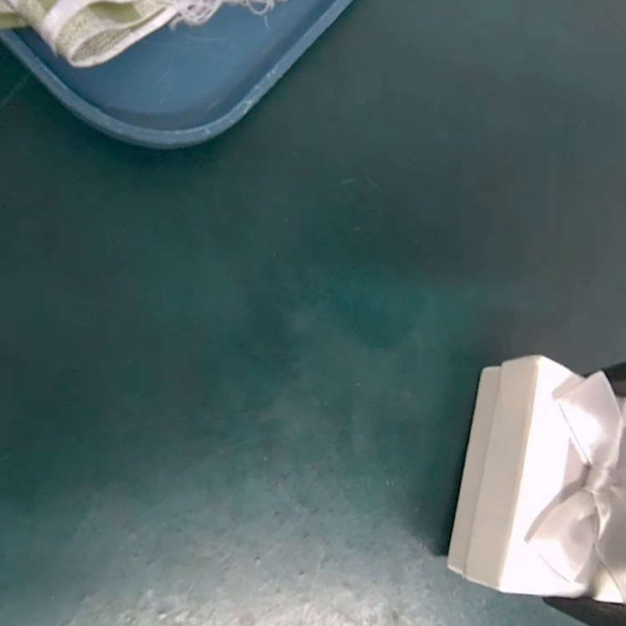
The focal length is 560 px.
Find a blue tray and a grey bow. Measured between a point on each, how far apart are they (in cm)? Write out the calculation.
Blue tray: at (189, 80), depth ≈ 16.6 cm
Grey bow: at (586, 536), depth ≈ 18.6 cm
Difference in the image plane ≈ 18.1 cm
Depth difference = 18.6 - 16.6 = 2.0 cm
Straight-line distance = √(difference in the image plane² + depth difference²) = √(18.1² + 2.0²) = 18.2 cm
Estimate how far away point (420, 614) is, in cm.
20.9
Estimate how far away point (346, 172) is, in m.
0.20
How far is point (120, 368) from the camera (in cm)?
16.4
